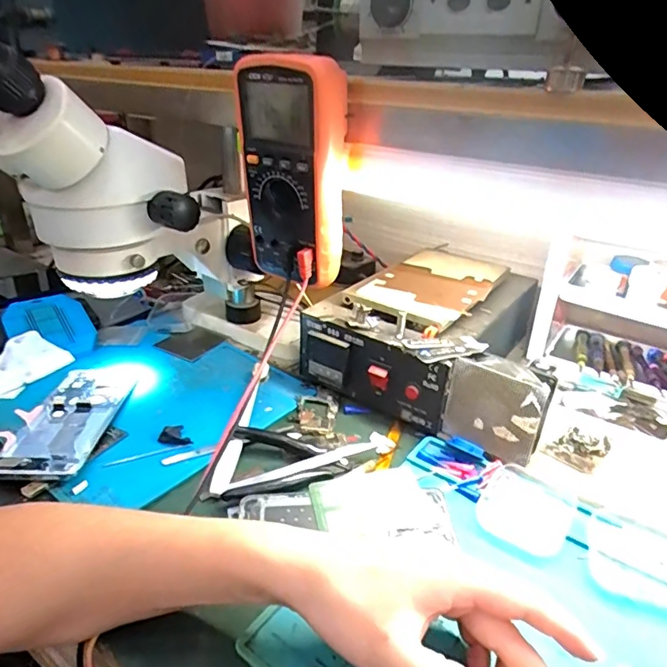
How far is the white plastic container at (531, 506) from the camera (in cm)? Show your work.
Opposite edges: (481, 489), (565, 541)
Actual size ≈ 7.6 cm
Size in the image = √((565 − 481)² + (541 − 489)²) = 99 px
Focal length ≈ 510 px
Distance = focal length × actual size ÷ size in the image = 510 × 7.6 ÷ 99 = 39.2 cm
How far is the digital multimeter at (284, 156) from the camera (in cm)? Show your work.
Opposite edges: (293, 53), (293, 281)
Actual size ≈ 19.1 cm
Size in the image = 281 − 53 = 228 px
Distance = focal length × actual size ÷ size in the image = 510 × 19.1 ÷ 228 = 42.7 cm
